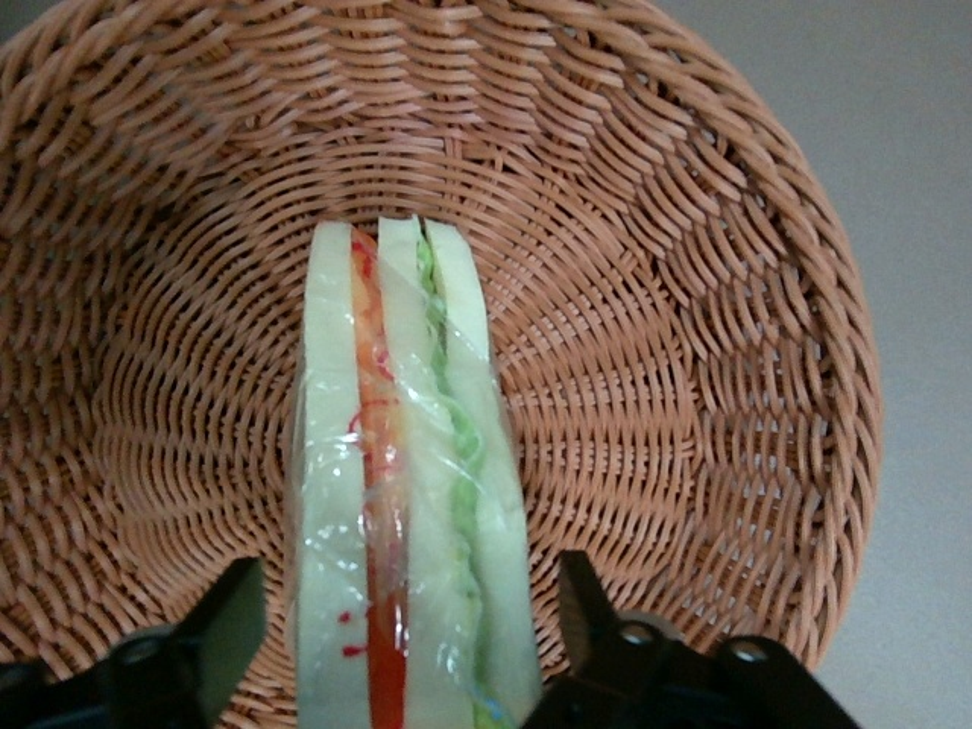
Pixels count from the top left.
What offset, measured in the gripper's frame, separates the fingertips from the sandwich at (407,501) in cm?

left: 0.5cm, then up: 3.2cm, then back: 3.7cm

How would you describe where the basket at (684,334) is, relative to the fingers, on all three gripper axes in cm?

right: 7.9cm, then up: 5.8cm, then forward: 4.9cm

